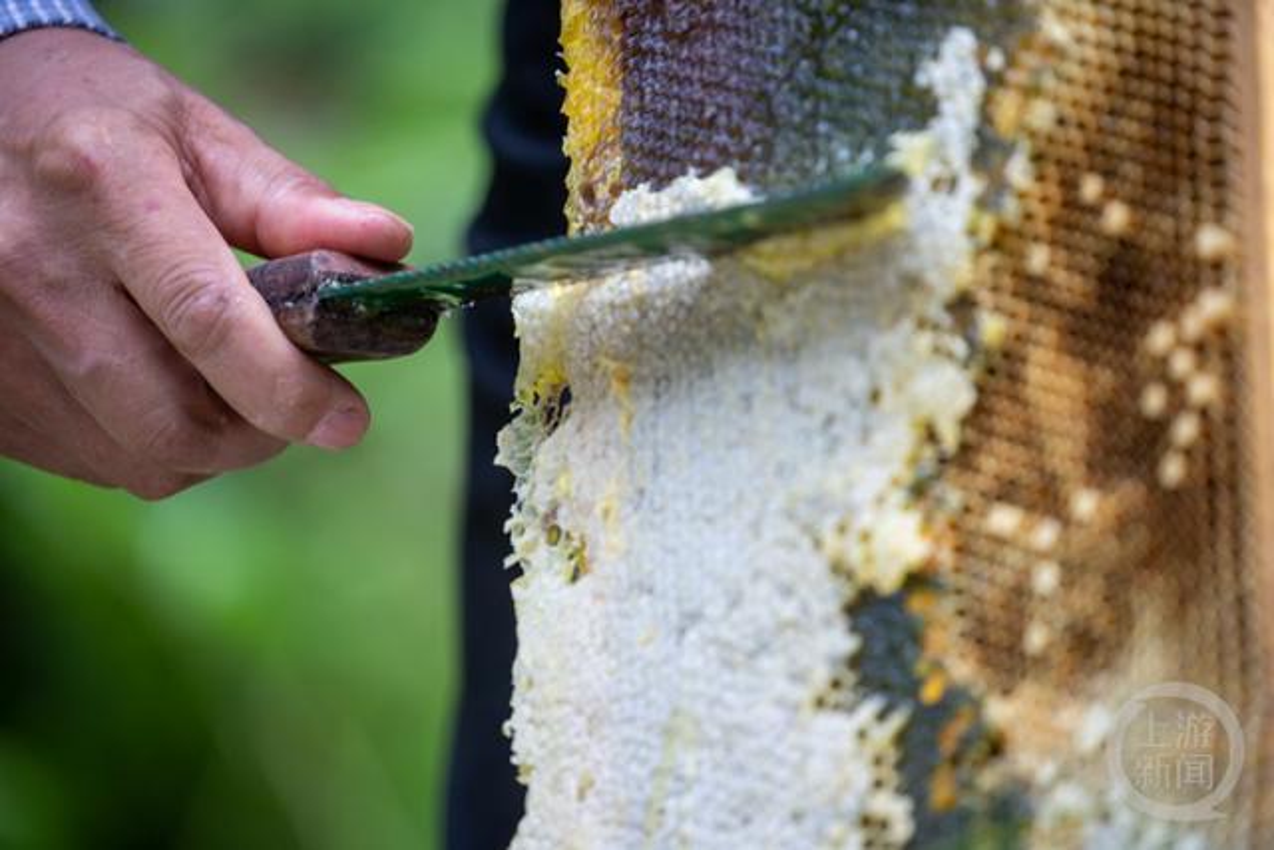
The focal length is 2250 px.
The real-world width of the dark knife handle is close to 1.1 in.
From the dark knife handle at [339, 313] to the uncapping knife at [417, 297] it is 1.0 in.
